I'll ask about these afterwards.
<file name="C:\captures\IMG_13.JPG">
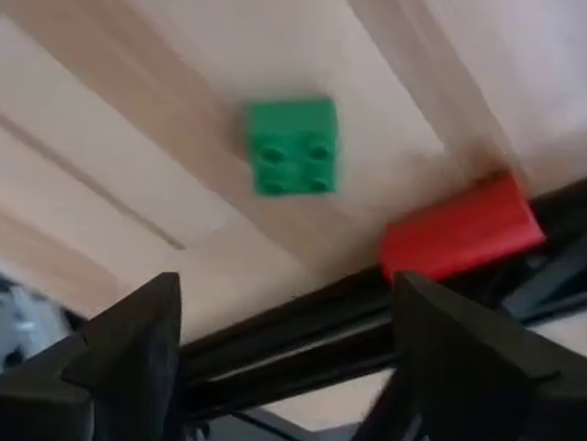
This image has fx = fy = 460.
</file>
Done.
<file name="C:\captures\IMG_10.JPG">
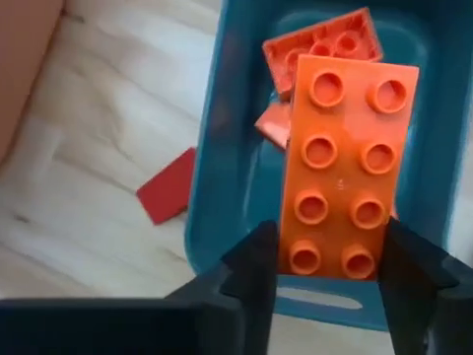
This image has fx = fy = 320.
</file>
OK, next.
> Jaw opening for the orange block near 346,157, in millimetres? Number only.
31
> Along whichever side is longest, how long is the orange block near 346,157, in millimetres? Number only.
61
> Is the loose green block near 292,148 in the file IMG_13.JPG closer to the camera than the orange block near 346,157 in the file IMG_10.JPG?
No.
